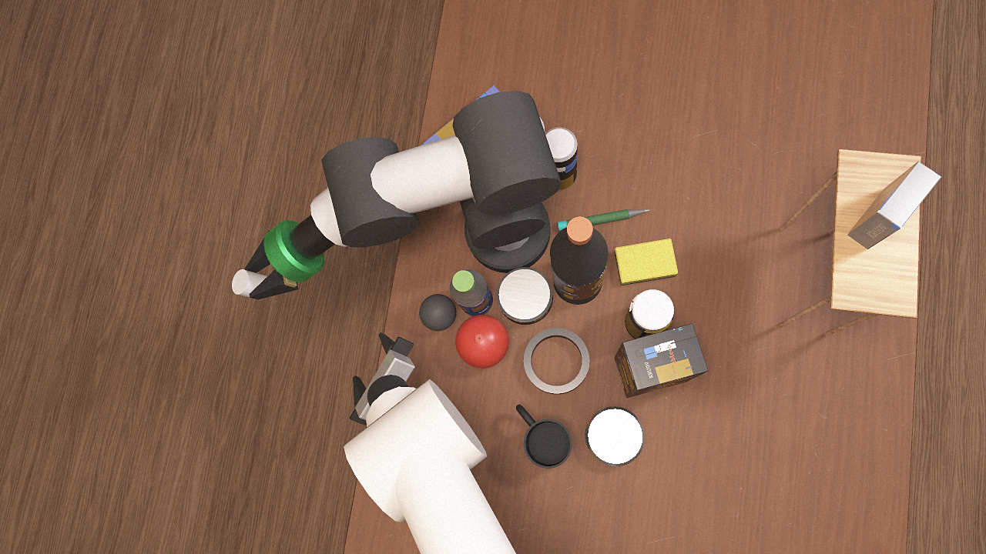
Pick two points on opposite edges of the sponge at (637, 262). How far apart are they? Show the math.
Actual size ≈ 8.7 cm
Opposite edges: (617, 266), (674, 257)
Size in the image = √((674 − 617)² + (266 − 257)²) = 58 px
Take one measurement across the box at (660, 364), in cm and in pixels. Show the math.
Actual size ≈ 6.8 cm
Opposite edges: (652, 333), (667, 386)
Size in the image = √((667 − 652)² + (386 − 333)²) = 55 px
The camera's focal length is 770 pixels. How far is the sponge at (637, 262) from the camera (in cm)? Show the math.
Depth = focal length × actual size / size in the image = 770 × 8.7 / 58 = 115.5 cm
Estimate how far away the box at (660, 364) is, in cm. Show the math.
Depth = focal length × actual size / size in the image = 770 × 6.8 / 55 = 95.2 cm
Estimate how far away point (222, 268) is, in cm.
196.4
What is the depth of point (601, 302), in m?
1.180
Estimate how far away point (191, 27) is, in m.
2.118
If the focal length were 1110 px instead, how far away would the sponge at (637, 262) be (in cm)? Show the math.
Depth = focal length × actual size / size in the image = 1110 × 8.7 / 58 = 166.5 cm
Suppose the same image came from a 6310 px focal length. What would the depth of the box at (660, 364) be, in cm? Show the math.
Depth = focal length × actual size / size in the image = 6310 × 6.8 / 55 = 780.1 cm
